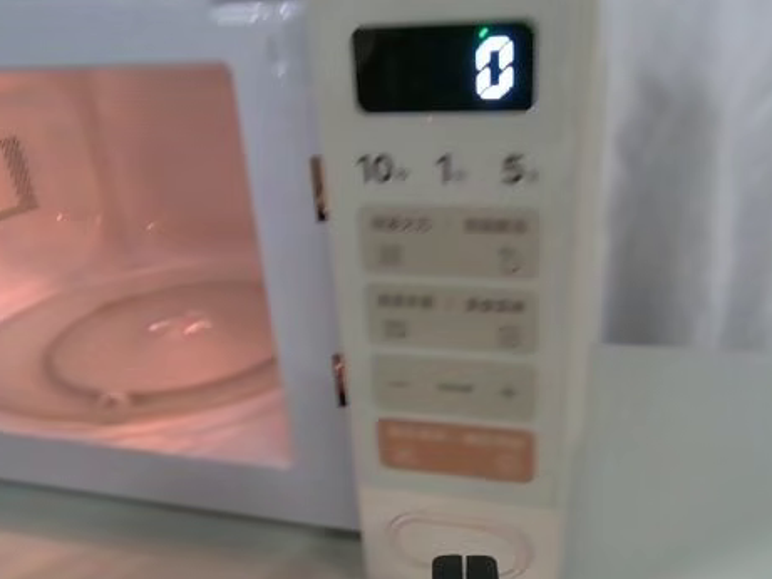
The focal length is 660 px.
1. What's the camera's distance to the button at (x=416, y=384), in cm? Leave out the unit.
23.1
